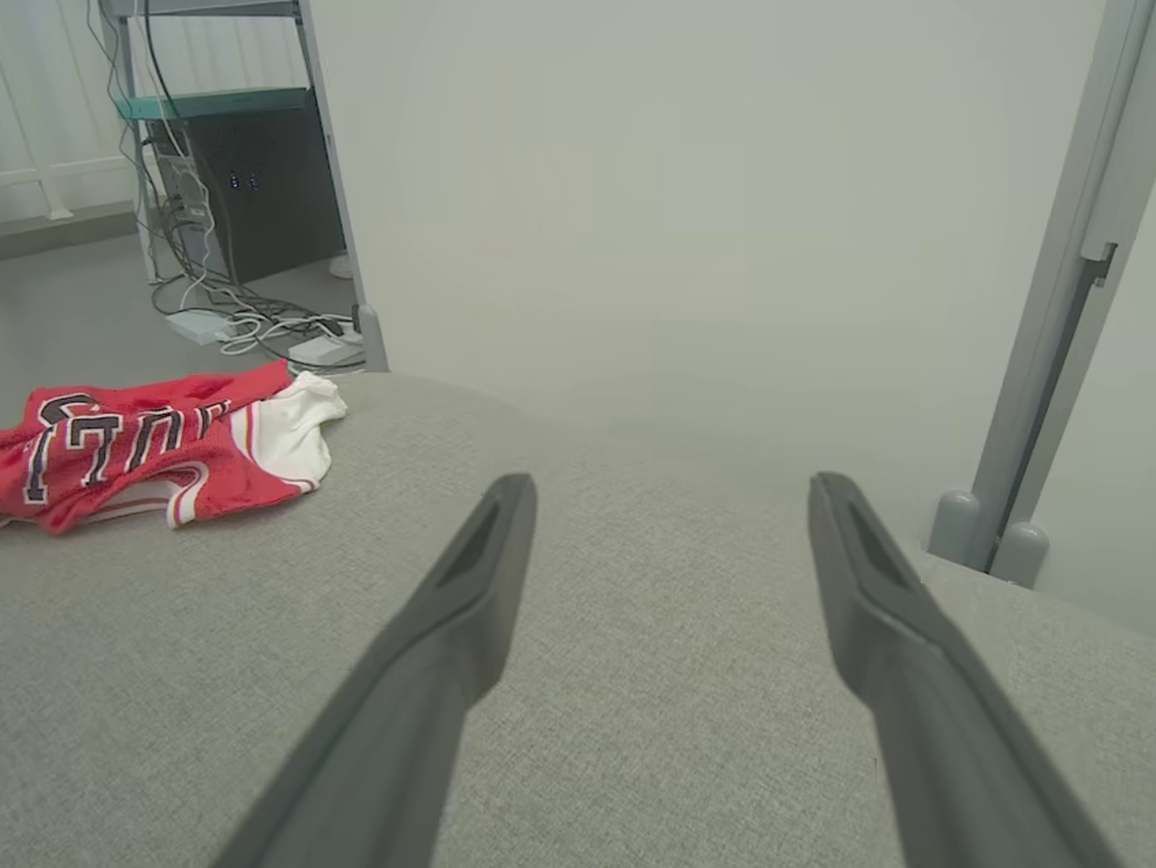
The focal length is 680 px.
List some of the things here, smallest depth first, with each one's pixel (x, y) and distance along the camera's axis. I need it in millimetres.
1. white power strip: [348, 348], 1585 mm
2. white power strip: [203, 327], 1659 mm

